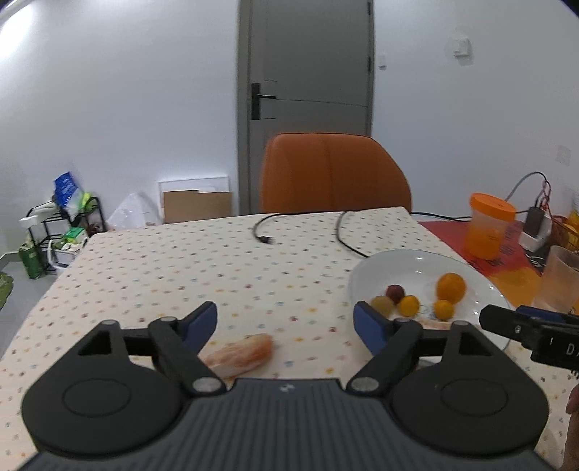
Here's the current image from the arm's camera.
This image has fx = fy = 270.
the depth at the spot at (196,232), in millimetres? It's roughly 480 mm from the lens.
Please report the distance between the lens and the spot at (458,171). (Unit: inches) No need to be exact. Depth: 38 in.
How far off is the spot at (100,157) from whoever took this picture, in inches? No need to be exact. About 55 in from the camera.
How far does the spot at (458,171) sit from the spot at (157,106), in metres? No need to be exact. About 1.67 m, straight-line.
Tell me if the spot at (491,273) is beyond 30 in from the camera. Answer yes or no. no
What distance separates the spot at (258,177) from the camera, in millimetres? Roughly 1685 mm from the viewpoint.
